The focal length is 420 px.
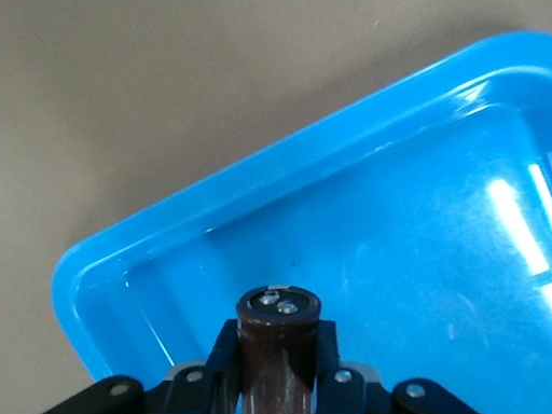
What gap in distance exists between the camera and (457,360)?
0.650ft

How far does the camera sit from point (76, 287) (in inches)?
8.23

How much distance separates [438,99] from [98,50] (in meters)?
0.16

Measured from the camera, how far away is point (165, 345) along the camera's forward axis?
0.24 metres

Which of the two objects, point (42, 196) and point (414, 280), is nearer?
point (414, 280)

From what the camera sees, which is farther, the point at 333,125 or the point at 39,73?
the point at 39,73

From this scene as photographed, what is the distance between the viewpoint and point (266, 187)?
17.1 cm

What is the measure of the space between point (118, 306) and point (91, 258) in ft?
0.14

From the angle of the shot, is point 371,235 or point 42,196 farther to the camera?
point 42,196

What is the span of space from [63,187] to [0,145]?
42 millimetres

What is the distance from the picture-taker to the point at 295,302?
0.15 m

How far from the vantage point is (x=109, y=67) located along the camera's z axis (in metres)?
0.21

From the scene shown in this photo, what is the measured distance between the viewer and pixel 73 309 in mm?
214

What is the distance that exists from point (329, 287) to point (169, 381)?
0.326 ft

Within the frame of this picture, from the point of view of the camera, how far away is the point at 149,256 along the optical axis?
8.70 inches

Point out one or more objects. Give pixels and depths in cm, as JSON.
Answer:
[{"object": "electrolytic capacitor", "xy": [277, 364], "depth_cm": 13.4}]

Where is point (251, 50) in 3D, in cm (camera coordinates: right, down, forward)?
(-1.1, -7.1, 18.8)

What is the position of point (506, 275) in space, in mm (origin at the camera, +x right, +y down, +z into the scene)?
(104, 31, 181)
